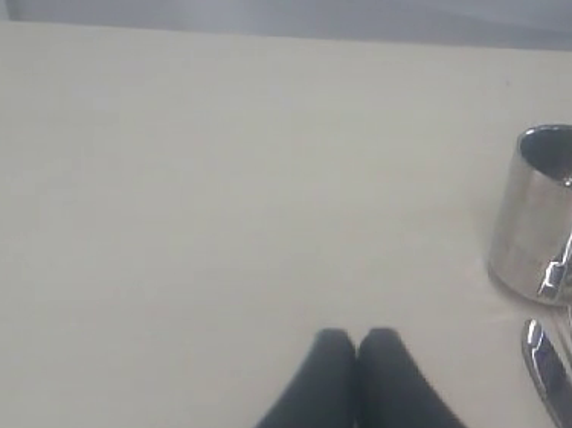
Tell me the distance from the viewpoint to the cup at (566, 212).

Approximately 0.360 m

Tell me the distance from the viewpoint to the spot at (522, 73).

Approximately 0.657 m

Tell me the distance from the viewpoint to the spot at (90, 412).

Approximately 0.340 m

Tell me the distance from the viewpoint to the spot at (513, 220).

Approximately 0.388 m

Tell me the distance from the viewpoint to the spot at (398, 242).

Approximately 0.442 m

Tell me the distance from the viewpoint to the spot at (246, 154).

Approximately 0.516 m

